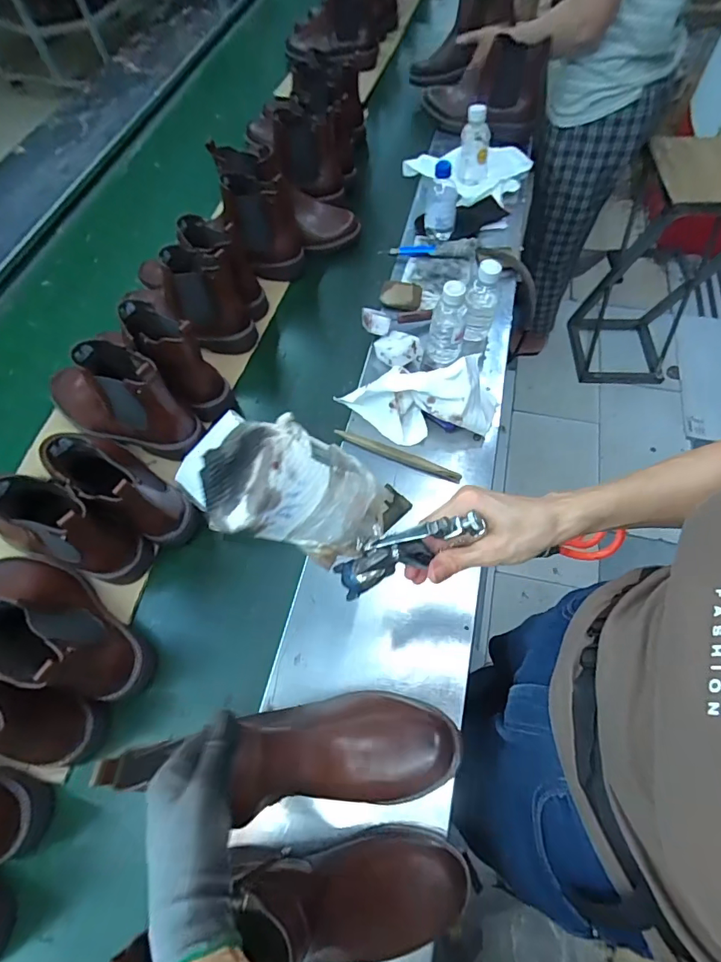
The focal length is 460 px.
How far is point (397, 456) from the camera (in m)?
0.66
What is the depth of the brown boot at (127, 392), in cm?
68.2
